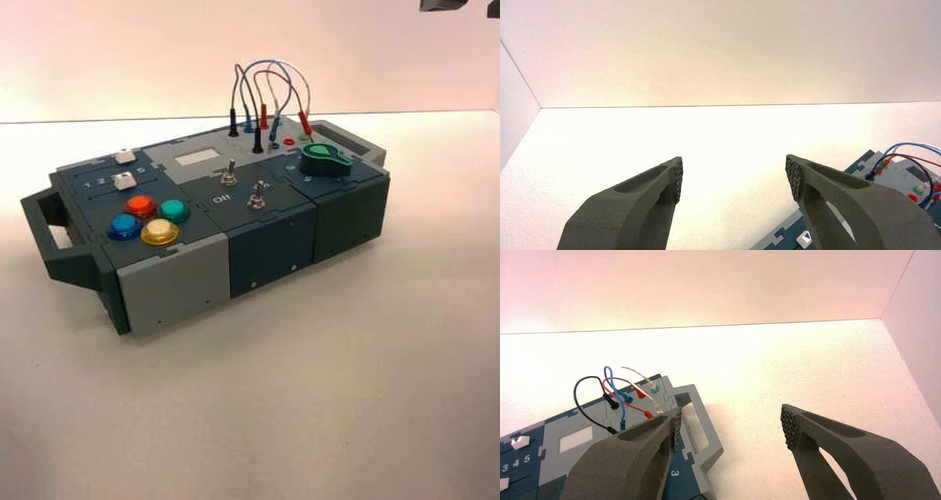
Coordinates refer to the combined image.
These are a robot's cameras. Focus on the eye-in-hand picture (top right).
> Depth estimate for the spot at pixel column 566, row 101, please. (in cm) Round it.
Somewhere near 51 cm.
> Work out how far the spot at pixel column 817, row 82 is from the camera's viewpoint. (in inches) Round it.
Close to 20 in.
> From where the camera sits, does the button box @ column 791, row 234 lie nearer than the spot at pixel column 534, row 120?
Yes.
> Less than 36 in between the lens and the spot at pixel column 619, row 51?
Yes.
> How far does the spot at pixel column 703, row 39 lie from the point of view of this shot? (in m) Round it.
About 0.43 m from the camera.
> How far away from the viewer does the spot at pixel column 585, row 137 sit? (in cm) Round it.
Roughly 46 cm.
